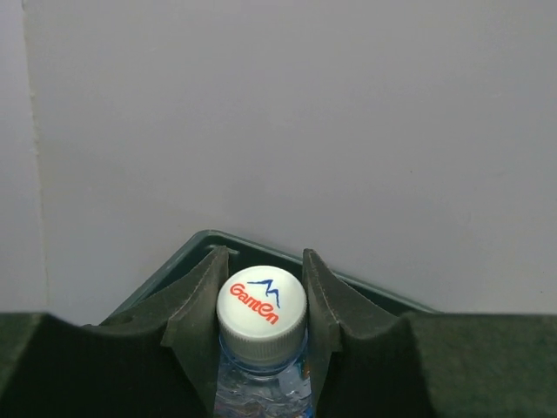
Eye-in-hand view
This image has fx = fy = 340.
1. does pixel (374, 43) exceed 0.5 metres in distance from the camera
nope
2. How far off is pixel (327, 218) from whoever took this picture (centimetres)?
around 36.3 centimetres
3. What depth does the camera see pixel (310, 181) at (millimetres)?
around 354 millimetres
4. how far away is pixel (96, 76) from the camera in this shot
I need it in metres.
around 0.369 metres
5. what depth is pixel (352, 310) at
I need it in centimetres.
around 8.1 centimetres
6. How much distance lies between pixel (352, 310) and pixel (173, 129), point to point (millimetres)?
around 340 millimetres
